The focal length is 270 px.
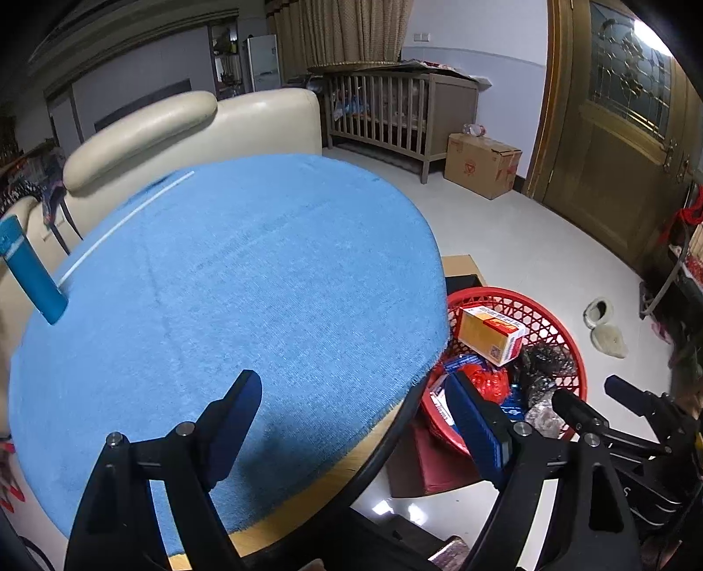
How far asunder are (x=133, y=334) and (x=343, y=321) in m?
0.257

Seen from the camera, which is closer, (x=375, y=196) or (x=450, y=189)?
(x=375, y=196)

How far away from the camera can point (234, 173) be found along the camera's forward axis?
0.574 meters

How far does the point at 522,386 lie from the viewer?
283mm

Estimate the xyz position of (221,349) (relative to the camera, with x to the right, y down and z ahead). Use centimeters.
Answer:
(-12.6, 6.0, 23.5)

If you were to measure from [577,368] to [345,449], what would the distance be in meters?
0.307

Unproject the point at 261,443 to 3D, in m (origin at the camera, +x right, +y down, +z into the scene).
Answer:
(-0.069, 0.120, 0.174)

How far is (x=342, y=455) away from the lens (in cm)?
16.8

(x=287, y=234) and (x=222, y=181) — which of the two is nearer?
(x=287, y=234)

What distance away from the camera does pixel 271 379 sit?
0.213m

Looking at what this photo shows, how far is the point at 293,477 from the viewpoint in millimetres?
155

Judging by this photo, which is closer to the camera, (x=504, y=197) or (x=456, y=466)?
(x=456, y=466)

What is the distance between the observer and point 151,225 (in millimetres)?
436

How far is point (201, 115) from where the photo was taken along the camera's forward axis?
57.6 cm

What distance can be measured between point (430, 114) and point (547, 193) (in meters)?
1.116

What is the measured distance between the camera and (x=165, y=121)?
0.507m

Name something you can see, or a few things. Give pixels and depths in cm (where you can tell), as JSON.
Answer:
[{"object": "white straw", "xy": [124, 221], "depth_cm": 47.6}, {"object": "basket", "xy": [559, 325], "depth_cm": 29.2}, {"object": "blue bottle", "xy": [28, 270]}, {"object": "table", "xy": [304, 488], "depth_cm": 14.9}]

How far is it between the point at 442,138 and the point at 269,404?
6.598 feet
